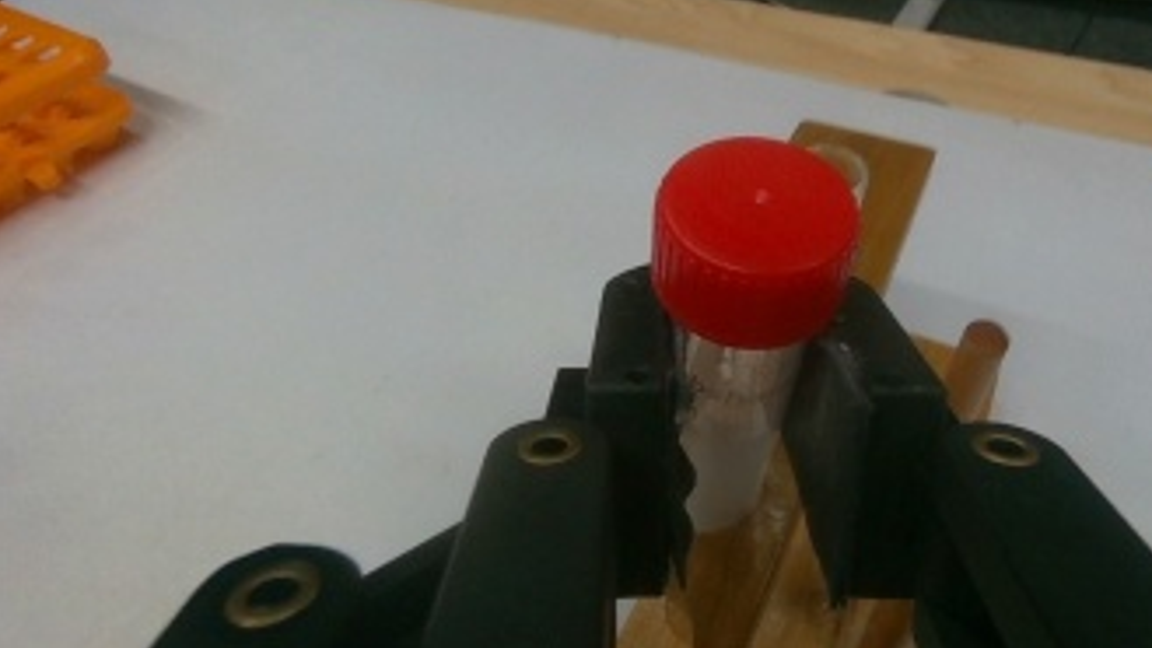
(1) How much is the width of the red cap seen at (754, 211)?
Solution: Roughly 2.0 cm
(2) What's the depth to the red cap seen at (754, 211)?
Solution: Roughly 8.0 cm
